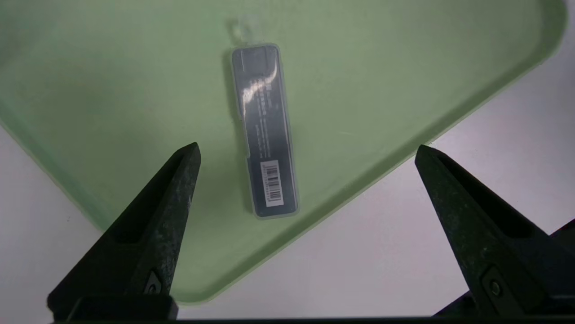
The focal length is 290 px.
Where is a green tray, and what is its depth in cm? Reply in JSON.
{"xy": [112, 90], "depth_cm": 21.3}
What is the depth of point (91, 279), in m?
0.07
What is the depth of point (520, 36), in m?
0.22
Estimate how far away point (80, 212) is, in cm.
22.6
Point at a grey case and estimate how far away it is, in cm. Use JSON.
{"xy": [265, 130], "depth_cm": 20.8}
